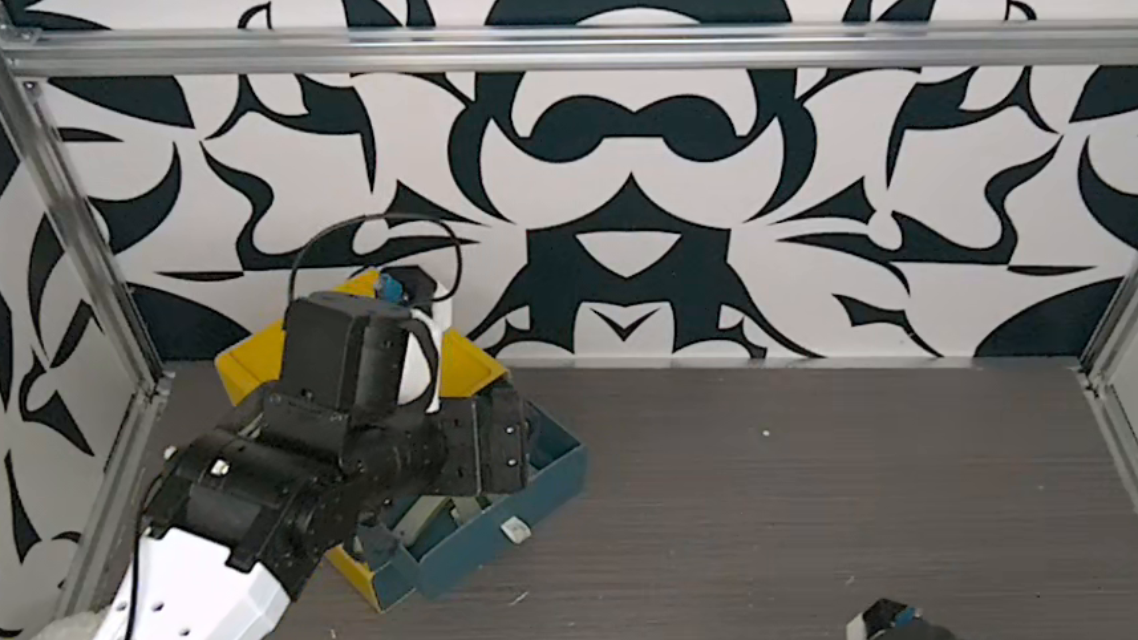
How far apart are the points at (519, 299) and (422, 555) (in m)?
0.482
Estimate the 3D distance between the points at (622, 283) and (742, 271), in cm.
14.1
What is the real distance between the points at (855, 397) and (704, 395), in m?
0.183
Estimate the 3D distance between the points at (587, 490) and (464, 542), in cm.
15.2
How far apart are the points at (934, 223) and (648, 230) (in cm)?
32.1
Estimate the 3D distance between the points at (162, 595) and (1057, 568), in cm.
92.2
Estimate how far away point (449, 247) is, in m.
1.153
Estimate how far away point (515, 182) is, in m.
1.080
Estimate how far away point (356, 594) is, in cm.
101.0
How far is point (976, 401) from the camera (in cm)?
123.3
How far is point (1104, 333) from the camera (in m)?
1.221
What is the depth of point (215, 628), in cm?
45.4
